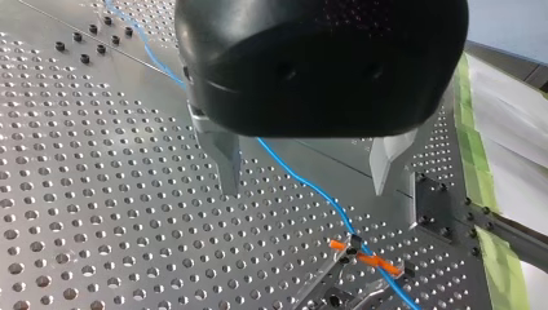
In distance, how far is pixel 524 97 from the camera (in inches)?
38.31

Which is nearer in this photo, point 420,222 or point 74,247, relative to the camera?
point 74,247

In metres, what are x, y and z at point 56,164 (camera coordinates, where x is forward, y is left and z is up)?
(0.334, 0.188, 0.002)

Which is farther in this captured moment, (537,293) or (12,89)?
(537,293)

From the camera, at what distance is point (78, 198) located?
0.32m

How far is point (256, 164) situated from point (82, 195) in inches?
6.84

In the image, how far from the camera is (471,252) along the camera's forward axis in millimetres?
462

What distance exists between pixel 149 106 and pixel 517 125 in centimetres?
75.6

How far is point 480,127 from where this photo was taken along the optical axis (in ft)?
2.37

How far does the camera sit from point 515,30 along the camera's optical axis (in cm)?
111.4

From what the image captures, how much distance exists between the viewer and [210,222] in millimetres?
351

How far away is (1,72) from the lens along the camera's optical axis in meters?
0.38

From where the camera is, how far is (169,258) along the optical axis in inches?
12.33

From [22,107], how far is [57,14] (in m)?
0.18

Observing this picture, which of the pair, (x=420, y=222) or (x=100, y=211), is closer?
(x=100, y=211)

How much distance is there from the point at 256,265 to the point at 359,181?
0.630 feet

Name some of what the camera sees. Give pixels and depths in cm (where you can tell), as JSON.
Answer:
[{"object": "blue cable", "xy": [323, 194]}, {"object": "orange-tabbed fork clip", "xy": [362, 257], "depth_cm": 17.0}, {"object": "black bracket", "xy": [432, 208], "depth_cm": 48.6}]

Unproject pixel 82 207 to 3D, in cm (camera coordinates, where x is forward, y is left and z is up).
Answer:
(31.6, 15.7, -3.2)
